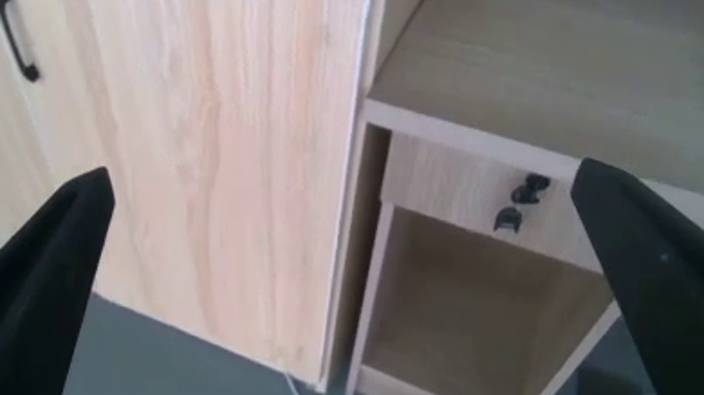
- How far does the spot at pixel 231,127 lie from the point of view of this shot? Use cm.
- 66.0 cm
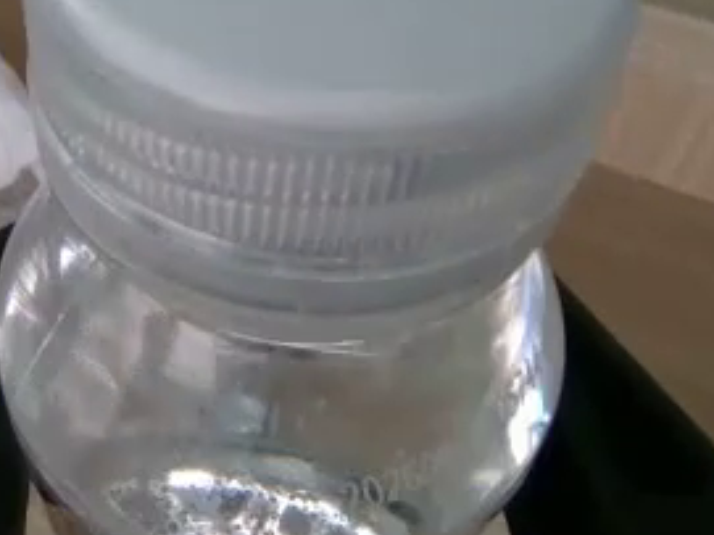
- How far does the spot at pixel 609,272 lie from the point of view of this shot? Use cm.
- 51.3 cm
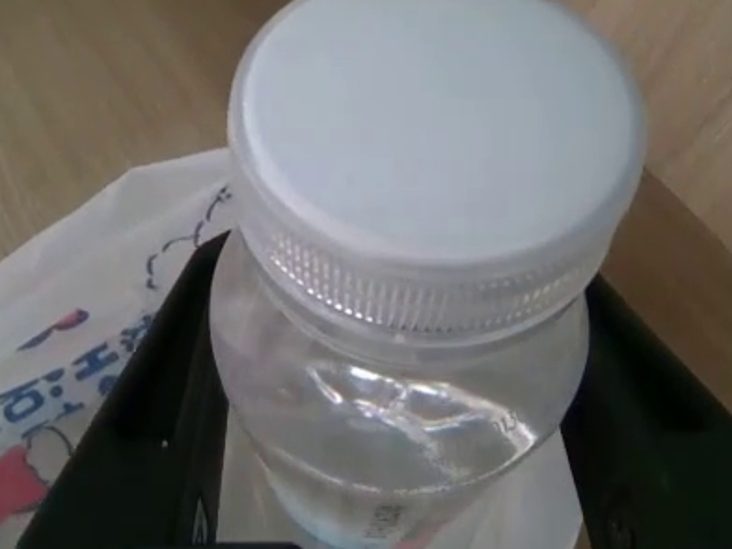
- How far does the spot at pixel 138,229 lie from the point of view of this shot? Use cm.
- 23.4 cm
